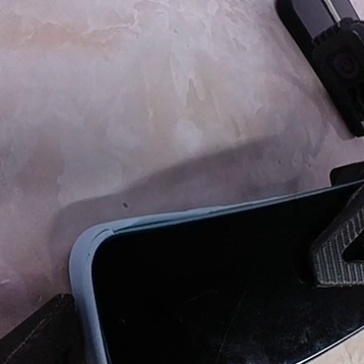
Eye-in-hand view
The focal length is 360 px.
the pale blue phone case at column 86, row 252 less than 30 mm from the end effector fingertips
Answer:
no
